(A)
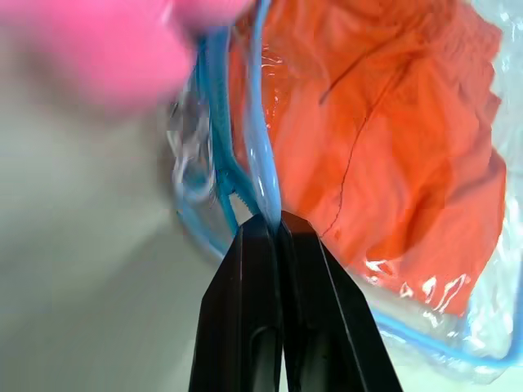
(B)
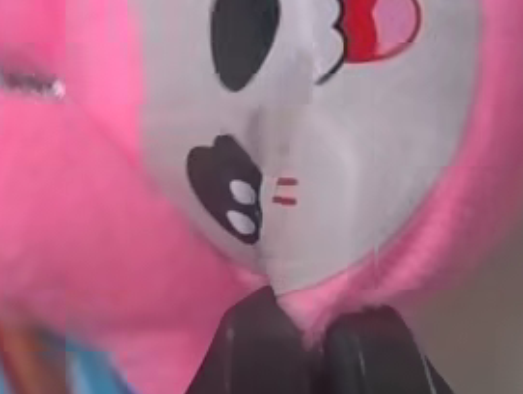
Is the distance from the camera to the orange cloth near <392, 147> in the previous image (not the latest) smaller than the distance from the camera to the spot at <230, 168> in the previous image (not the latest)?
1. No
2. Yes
1. No
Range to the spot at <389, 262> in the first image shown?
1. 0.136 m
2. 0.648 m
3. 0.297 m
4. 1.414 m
1. 0.136 m
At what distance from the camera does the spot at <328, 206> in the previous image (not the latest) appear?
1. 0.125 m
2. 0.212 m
1. 0.125 m
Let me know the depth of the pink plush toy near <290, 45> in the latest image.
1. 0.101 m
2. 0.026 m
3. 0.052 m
1. 0.101 m
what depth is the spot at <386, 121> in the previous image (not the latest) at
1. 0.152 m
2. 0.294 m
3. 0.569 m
1. 0.152 m
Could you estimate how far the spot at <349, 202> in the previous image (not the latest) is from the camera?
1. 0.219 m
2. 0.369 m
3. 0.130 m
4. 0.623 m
3. 0.130 m
